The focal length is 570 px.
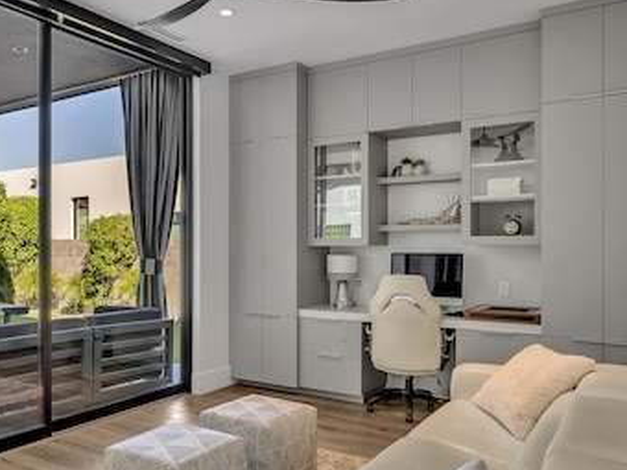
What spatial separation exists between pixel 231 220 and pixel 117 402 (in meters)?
1.91

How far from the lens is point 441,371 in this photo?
4665 mm

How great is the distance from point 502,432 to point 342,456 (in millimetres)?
1087

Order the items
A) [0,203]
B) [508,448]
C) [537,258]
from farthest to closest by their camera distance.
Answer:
1. [537,258]
2. [0,203]
3. [508,448]

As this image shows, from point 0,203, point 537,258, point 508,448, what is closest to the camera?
point 508,448

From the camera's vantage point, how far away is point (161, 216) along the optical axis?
4783 millimetres

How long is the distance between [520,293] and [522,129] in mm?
1233

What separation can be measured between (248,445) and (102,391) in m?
2.06

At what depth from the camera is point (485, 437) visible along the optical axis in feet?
8.55

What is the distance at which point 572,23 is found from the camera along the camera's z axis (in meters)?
3.98

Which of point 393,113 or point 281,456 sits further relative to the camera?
point 393,113

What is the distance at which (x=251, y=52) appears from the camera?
472cm

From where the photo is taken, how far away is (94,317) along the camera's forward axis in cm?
429

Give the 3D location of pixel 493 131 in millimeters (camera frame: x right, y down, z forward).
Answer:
(1334, -773, 4512)

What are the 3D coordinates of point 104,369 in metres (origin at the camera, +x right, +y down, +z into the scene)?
(-1.62, 1.04, 4.28)

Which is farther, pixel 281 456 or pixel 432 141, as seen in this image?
pixel 432 141

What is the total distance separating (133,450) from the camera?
7.31 ft

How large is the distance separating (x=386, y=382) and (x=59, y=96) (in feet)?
11.4

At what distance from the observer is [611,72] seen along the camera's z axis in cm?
385

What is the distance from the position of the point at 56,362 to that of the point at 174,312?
124 cm

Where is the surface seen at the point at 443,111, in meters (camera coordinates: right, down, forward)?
(0.98, -0.95, 4.59)

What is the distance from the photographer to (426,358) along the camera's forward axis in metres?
4.08

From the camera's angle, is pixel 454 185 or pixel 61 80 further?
pixel 454 185
